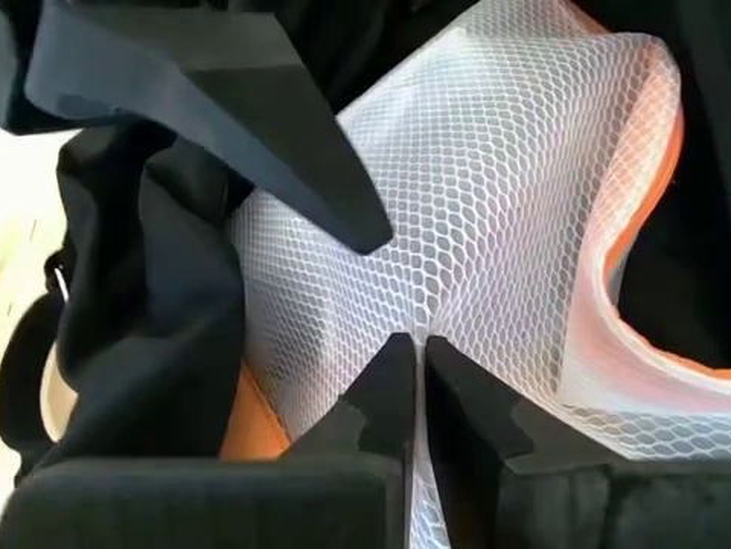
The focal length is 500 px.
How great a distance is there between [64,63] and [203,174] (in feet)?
0.191

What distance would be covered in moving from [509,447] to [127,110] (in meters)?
0.100

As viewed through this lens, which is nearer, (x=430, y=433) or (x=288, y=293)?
(x=430, y=433)

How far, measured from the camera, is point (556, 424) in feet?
0.216

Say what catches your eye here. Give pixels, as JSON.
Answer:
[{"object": "white mesh pouch", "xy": [498, 199]}]

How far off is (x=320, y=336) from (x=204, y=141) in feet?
0.183

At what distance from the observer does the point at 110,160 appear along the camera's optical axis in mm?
173

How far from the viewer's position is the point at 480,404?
72mm

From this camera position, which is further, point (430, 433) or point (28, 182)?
point (28, 182)

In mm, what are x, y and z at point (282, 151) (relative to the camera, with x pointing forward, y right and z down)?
(101, -17, -25)

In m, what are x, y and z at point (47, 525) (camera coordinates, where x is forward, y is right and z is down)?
(0.035, -0.022, 0.018)

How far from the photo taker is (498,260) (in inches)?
4.49

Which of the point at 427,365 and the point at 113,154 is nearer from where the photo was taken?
the point at 427,365

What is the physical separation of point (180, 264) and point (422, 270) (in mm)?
76

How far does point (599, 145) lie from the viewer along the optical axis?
0.124 metres

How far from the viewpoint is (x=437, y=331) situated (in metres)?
0.110

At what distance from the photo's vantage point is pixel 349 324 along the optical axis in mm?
124

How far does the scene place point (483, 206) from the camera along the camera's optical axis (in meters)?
0.117
